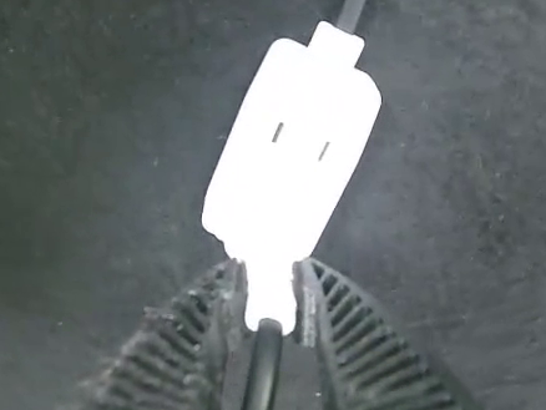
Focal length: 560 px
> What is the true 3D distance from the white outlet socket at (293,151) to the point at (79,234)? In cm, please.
About 6.9 centimetres.
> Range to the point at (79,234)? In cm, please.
It's about 16.2 centimetres away.
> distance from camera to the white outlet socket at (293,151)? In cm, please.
Estimated at 13.5 centimetres.
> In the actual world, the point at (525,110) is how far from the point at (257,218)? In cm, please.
About 7.6 centimetres apart.
